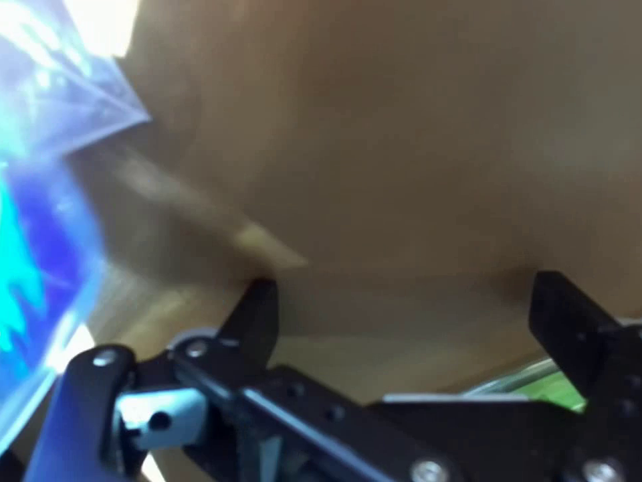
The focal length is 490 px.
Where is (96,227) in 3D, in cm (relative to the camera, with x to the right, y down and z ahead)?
(-6.0, -0.4, 13.0)

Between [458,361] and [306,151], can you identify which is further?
[458,361]

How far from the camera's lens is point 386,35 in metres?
0.132

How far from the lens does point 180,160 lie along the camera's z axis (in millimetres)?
130

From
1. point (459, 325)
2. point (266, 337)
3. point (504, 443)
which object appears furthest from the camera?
point (459, 325)

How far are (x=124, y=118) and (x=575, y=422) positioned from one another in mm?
119

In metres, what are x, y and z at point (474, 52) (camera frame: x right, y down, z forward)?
(0.043, -0.053, 0.138)

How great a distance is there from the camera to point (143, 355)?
0.345 ft

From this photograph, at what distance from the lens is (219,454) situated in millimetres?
115

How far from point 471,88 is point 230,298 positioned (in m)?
0.094

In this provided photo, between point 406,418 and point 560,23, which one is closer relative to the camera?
point 406,418

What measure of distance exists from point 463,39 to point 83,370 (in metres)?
0.126

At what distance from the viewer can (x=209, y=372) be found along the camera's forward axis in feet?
0.343

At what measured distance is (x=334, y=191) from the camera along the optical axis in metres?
0.147

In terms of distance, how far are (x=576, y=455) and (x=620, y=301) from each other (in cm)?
13.6

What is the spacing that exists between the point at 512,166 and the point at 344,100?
0.195ft

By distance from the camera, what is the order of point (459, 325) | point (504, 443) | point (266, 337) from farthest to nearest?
point (459, 325)
point (266, 337)
point (504, 443)

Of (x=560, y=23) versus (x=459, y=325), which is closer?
(x=560, y=23)

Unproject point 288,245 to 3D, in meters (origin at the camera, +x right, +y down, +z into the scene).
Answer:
(-0.010, 0.001, 0.148)

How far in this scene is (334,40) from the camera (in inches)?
5.11

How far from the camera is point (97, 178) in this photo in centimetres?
12.5

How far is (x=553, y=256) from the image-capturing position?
17.3 cm

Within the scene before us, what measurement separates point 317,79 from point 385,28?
2.2 cm
